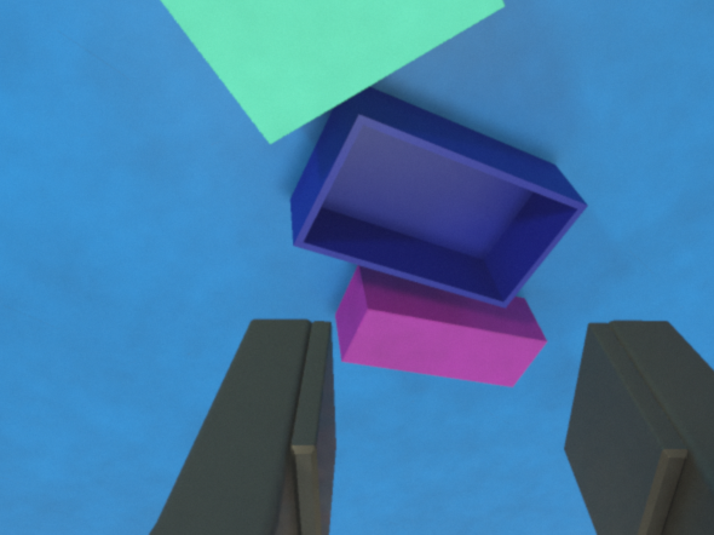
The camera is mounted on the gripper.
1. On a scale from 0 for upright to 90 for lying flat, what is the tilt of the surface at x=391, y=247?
0°
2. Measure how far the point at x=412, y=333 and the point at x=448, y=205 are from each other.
9.5 centimetres
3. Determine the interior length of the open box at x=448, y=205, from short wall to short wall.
15.2 centimetres
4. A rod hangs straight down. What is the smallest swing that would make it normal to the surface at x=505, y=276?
90°
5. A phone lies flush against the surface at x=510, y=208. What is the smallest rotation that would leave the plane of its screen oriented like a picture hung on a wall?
90°
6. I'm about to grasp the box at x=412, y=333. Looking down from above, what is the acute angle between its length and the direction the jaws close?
21°
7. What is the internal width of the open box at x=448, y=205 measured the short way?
8.4 centimetres
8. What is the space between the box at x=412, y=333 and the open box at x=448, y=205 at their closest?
2.5 centimetres
